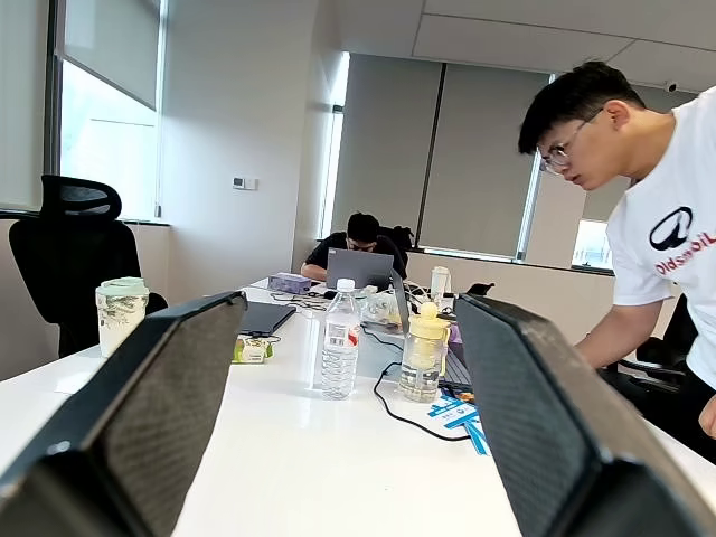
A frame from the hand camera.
Question: Give an estimate of the distance between the yellow-capped bottle at (424, 352) and the cup at (122, 314). Tell me briefly.
Answer: It comes to 575 mm.

Question: How much further away from here is the spot at (667, 205) than the spot at (24, 458)? Tell me briefly.
Answer: The gap is 630 mm.

Question: Next, the distance between the spot at (24, 458) and the spot at (297, 322). Tell me briefly.
Answer: Approximately 1096 mm.

Question: how far is the spot at (667, 205) from the spot at (663, 148) in real life
Tell me briefly.
Answer: About 113 mm apart.

Question: Need depth of the spot at (689, 236) from the camera. Tell me briefly.
Answer: Around 656 mm.

Question: How much farther from the camera is the spot at (663, 148) than the spot at (349, 417)? Tell me briefly.
Answer: Around 92 mm, I think.

Question: Work out whether the spot at (297, 322) or the yellow-capped bottle at (424, 352) is the more distant one. Tell me briefly.
Answer: The spot at (297, 322), I'd say.

Question: how far the spot at (349, 417) from the spot at (689, 236)
Tell me briefly.
Answer: Approximately 738 mm.

